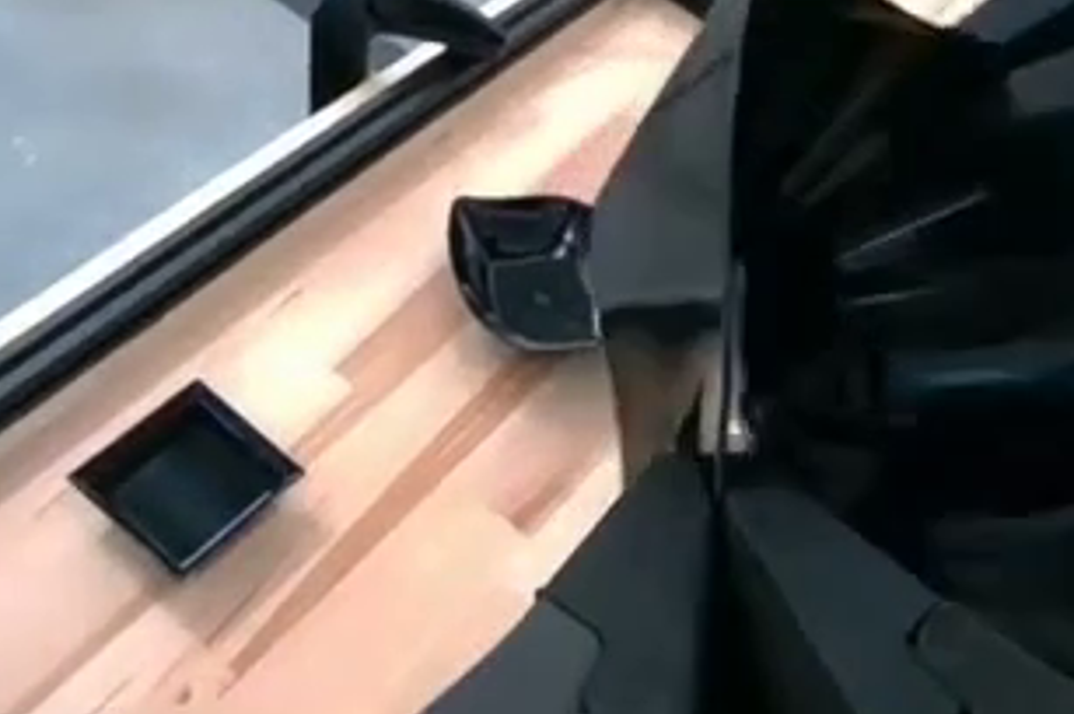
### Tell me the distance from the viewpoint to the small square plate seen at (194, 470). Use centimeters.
43.9 cm.

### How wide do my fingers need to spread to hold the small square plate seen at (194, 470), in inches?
2.3 in.

